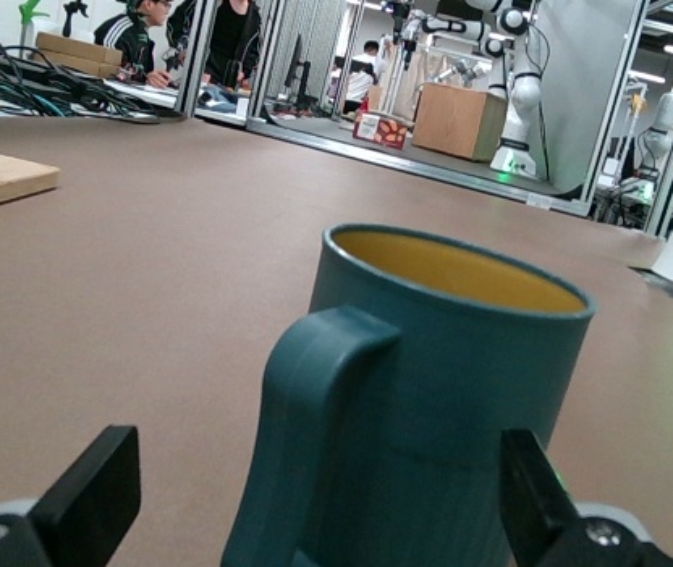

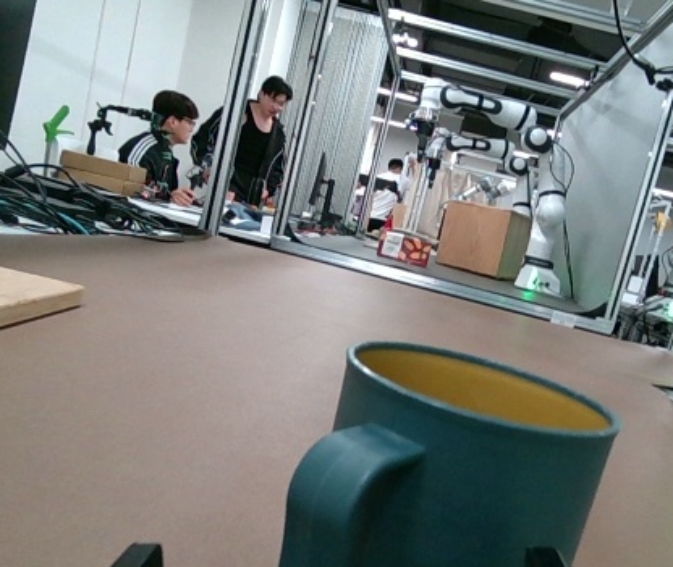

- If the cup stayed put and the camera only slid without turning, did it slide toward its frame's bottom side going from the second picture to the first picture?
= yes
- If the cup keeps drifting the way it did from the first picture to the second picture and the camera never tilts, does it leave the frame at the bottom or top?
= bottom
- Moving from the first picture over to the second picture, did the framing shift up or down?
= up
